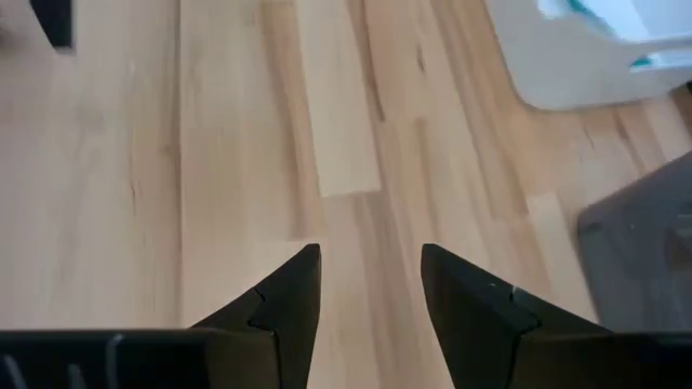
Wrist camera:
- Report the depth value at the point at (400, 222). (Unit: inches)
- About 9.2 inches.
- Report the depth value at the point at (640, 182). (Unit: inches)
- About 7.4 inches.
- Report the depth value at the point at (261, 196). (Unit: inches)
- About 9.3 inches.
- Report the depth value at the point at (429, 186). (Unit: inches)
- About 9.5 inches.
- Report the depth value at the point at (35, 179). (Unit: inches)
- About 9.3 inches.
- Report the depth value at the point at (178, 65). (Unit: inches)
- About 10.5 inches.
